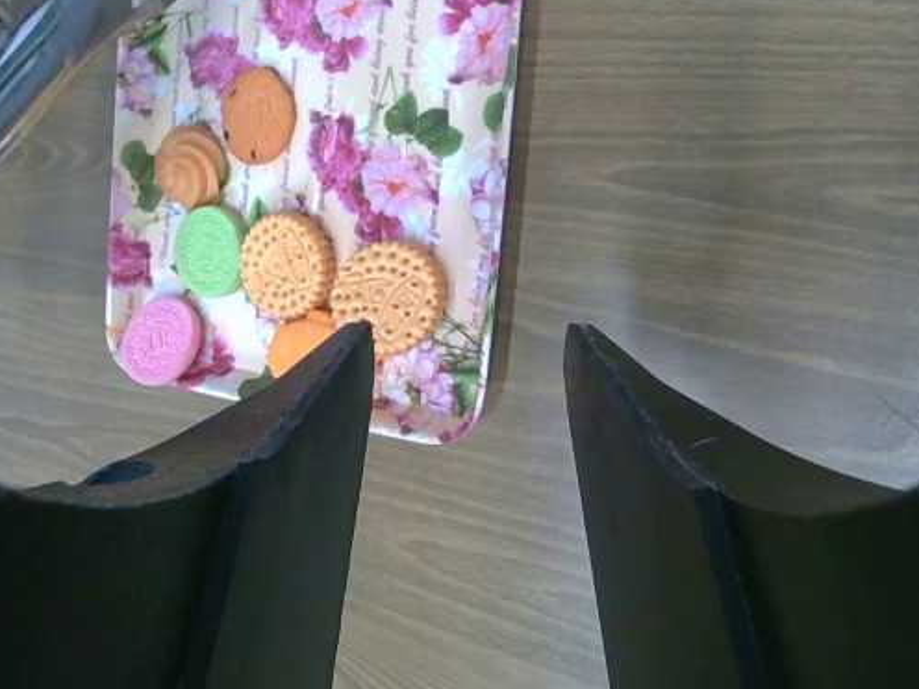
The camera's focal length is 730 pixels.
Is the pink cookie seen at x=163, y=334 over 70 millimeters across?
No.
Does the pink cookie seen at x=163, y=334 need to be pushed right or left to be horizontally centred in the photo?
right
